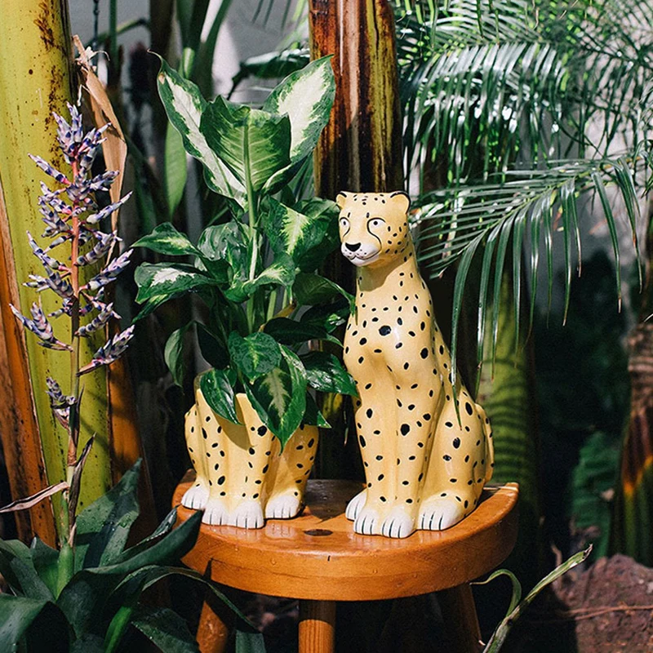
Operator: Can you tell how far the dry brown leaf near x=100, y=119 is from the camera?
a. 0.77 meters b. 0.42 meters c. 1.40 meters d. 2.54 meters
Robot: c
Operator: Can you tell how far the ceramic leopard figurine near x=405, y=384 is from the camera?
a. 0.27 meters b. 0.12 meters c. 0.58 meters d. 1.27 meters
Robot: d
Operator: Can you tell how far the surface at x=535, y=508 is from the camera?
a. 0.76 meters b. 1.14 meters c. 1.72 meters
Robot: c
